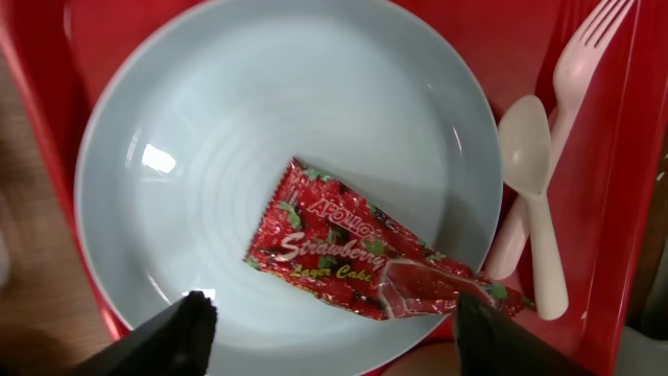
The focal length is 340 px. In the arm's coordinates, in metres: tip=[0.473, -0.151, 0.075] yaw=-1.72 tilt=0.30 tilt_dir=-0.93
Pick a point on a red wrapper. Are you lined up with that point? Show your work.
Red wrapper: pixel (336, 251)
Spot straight below the gripper: (301, 224)
Error right in the image: about 0.016 m
Error up in the image: about -0.014 m
Image right, in the arm's axes = (cos(yaw), sin(yaw)) = (cos(-1.72), sin(-1.72)) = (-0.149, -0.989)
Image up, in the arm's axes = (-sin(yaw), cos(yaw)) = (0.989, -0.149)
Move = error right * image right + error up * image up = 0.016 * (-0.149, -0.989) + (-0.014) * (0.989, -0.149) = (-0.016, -0.014) m
New position = tip + move = (0.473, -0.151) + (-0.016, -0.014) = (0.457, -0.165) m
Distance to move = sqrt((-0.016)^2 + (-0.014)^2) = 0.021 m
Lined up (within 0.02 m)? 0.021 >= 0.02, so no
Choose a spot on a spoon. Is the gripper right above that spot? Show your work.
Spoon: pixel (526, 146)
Spot straight below the gripper: (301, 224)
Error right in the image: about 0.113 m
Error up in the image: about 0.036 m
Image right, in the arm's axes = (cos(yaw), sin(yaw)) = (cos(-1.72), sin(-1.72)) = (-0.149, -0.989)
Image up, in the arm's axes = (-sin(yaw), cos(yaw)) = (0.989, -0.149)
Move = error right * image right + error up * image up = 0.113 * (-0.149, -0.989) + 0.036 * (0.989, -0.149) = (0.019, -0.117) m
New position = tip + move = (0.473, -0.151) + (0.019, -0.117) = (0.492, -0.268) m
Distance to move = sqrt(0.019^2 + (-0.117)^2) = 0.119 m
Lined up (within 0.02 m)? 0.119 >= 0.02, so no
